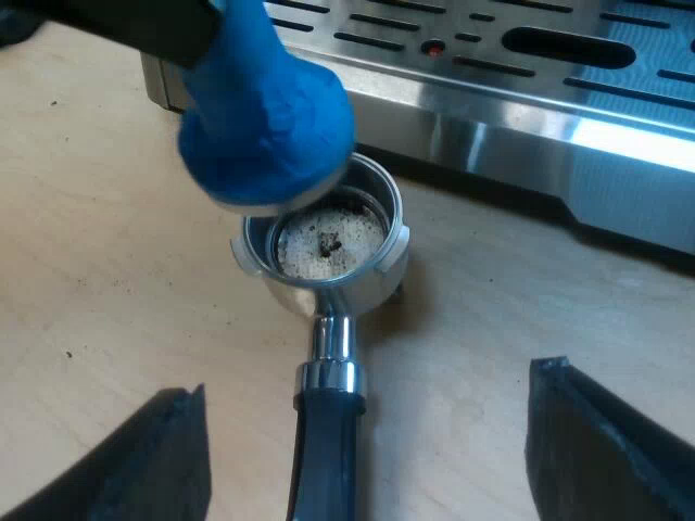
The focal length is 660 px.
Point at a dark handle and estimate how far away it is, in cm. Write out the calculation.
Location: (321, 493)
Endpoints: (295, 453), (355, 458)
Apparent span = sqrt((355 - 295)^2 + (458 - 453)^2) = 60 px
Real span: about 2.0 cm
Distance = focal length * real span / apparent span = 660 * 2.0 / 60 = 22.0 cm
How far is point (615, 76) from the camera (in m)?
0.270
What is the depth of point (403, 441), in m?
0.253
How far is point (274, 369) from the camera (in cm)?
28.0
